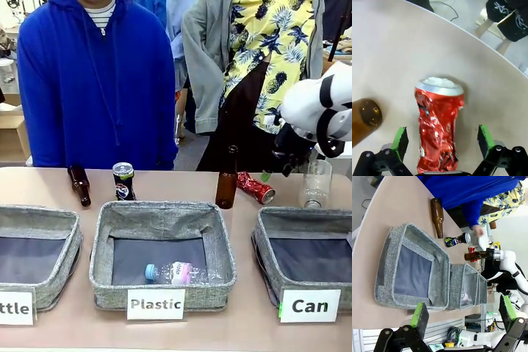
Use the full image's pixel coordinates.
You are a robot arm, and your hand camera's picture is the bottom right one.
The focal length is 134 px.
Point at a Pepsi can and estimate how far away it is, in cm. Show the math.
Pixel: (457, 241)
Edge pixels: (444, 242), (470, 237)
Size in the image = sqrt((470 - 444)**2 + (242 - 237)**2) = 26 px
Actual size ~ 13.9 cm
Distance from the camera = focal length * actual size / size in the image = 134 * 13.9 / 26 = 71.6 cm
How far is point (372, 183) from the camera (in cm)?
100.5
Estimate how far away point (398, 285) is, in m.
0.382
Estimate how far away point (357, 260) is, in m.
0.256
